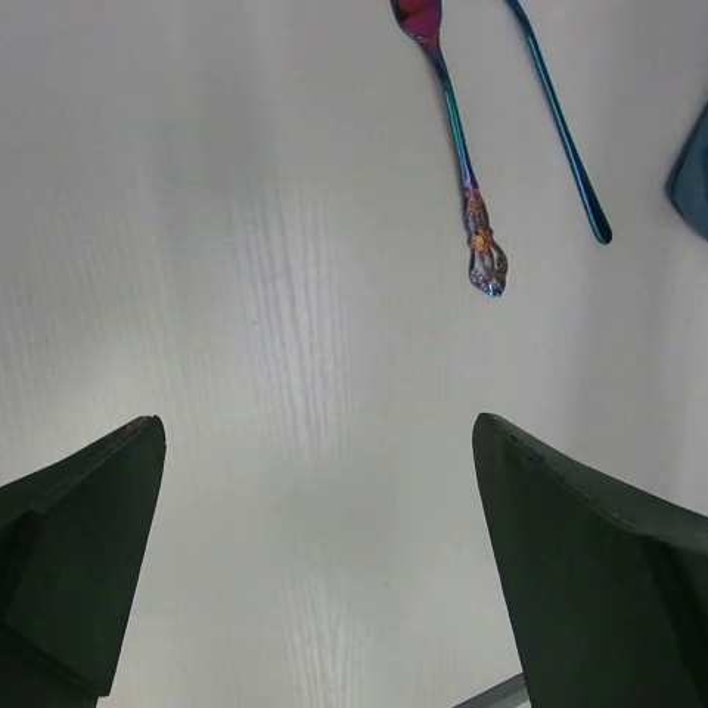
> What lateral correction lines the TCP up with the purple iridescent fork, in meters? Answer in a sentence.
The lateral offset of the purple iridescent fork from the gripper fingertips is 0.050 m right.
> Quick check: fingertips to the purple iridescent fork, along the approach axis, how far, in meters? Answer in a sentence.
The axial distance from the jaws to the purple iridescent fork is 0.206 m.
